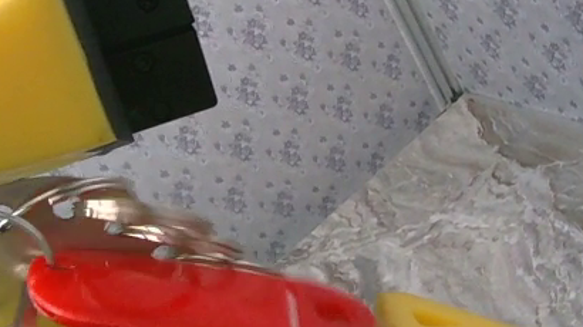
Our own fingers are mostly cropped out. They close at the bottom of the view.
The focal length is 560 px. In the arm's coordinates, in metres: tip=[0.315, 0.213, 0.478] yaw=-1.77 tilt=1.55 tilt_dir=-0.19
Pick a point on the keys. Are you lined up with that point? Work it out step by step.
Keys: pixel (201, 303)
Spot straight below the gripper: (293, 321)
Offset right in the image ≈ -0.002 m
Offset up in the image ≈ -0.014 m (measured in the arm's xy plane; from this camera angle, the point appears above the landing spot)
Image right, in the arm's axes = (cos(yaw), sin(yaw)) = (cos(-1.77), sin(-1.77)) = (-0.198, -0.980)
Image up, in the arm's axes = (-sin(yaw), cos(yaw)) = (0.980, -0.198)
Move = offset right × image right + offset up × image up = -0.002 × (-0.198, -0.980) + (-0.014) × (0.980, -0.198) = (-0.013, 0.005) m
Target = tip + move = (0.315, 0.213) + (-0.013, 0.005) = (0.302, 0.218) m
Length of the move = √((-0.013)² + 0.005²) = 0.014 m
Lined up (within 0.02 m)? 0.014 < 0.02, so yes
